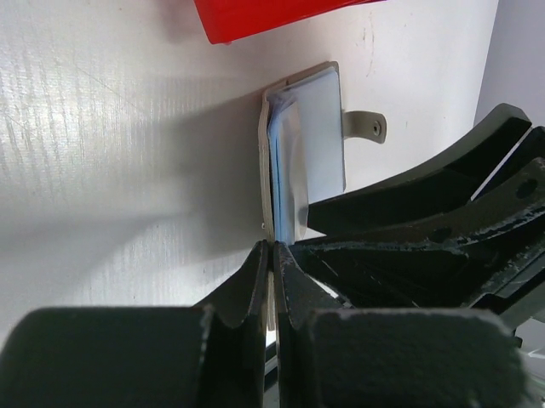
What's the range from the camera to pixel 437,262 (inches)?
5.1 inches
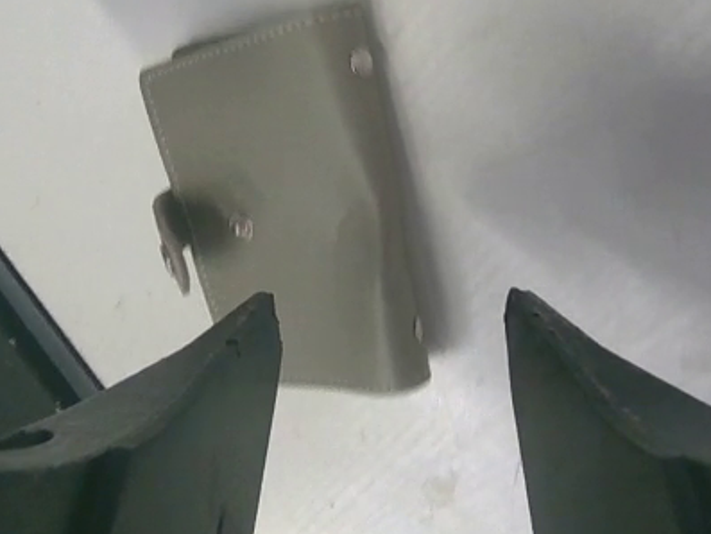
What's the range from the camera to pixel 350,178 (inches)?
7.2 inches
